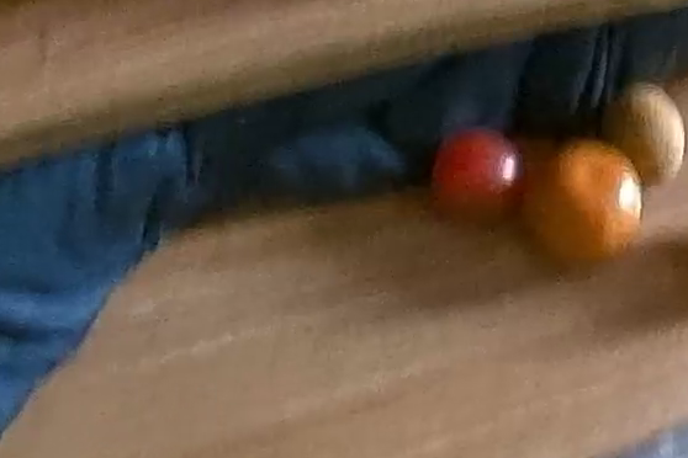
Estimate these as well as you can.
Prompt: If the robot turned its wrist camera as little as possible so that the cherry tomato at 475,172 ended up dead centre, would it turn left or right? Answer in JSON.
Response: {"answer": "right"}

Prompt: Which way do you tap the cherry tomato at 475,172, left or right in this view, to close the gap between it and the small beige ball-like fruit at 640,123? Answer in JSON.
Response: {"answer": "right"}

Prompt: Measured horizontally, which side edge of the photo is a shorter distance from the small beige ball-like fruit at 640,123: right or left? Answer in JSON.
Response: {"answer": "right"}

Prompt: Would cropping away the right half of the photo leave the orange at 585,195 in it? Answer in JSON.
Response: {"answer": "no"}

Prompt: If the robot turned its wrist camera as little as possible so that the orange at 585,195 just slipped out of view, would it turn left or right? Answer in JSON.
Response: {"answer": "left"}

